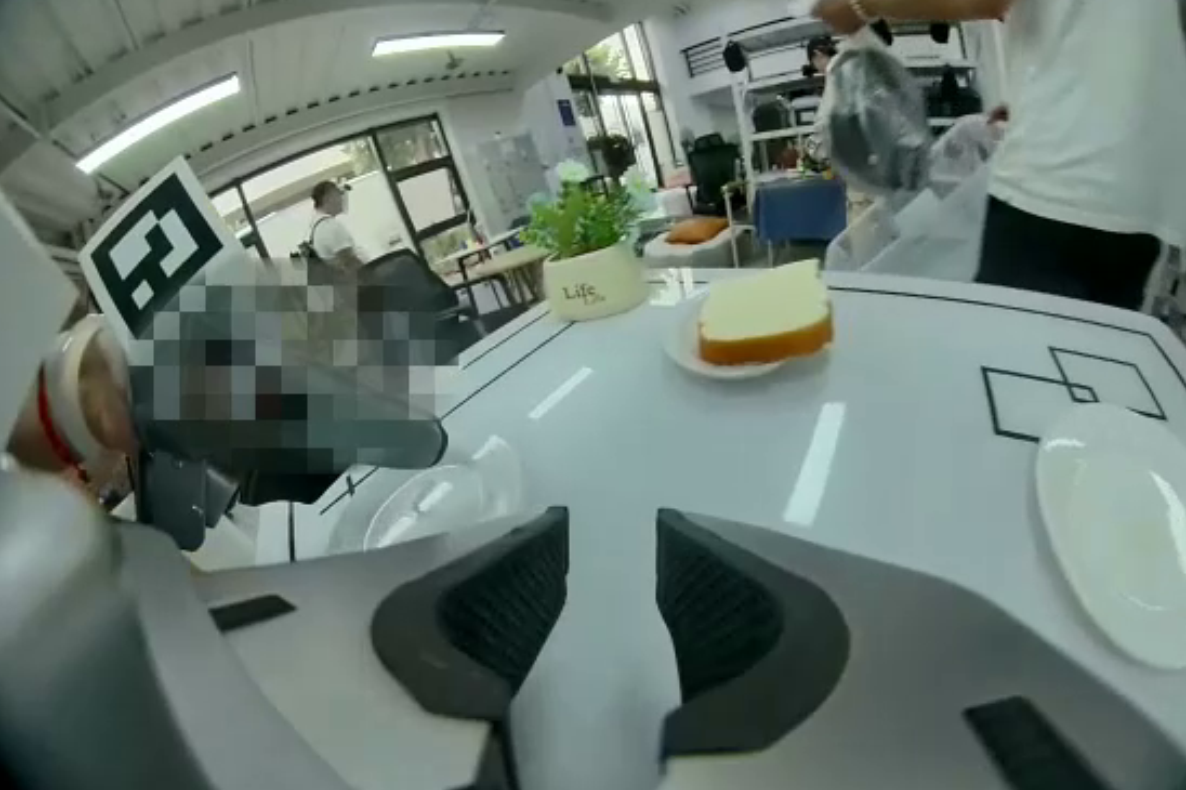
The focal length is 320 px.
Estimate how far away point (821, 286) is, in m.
0.23
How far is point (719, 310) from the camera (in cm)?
25.9
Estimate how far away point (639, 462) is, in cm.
19.1
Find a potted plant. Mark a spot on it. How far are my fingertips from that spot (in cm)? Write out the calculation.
Where the fingertips would meet: at (591, 506), depth ~ 10.7 cm
Potted plant: at (594, 278), depth ~ 36.8 cm
Ahead = object depth - fingertip depth = 36.8 - 10.7 = 26.1 cm
Right of the fingertips ~ -1.3 cm
Down from the fingertips ~ -14.0 cm
Straight-line distance = sqrt(ahead**2 + right**2 + down**2) = sqrt(26.1**2 + (-1.3)**2 + (-14.0)**2) = 29.6 cm
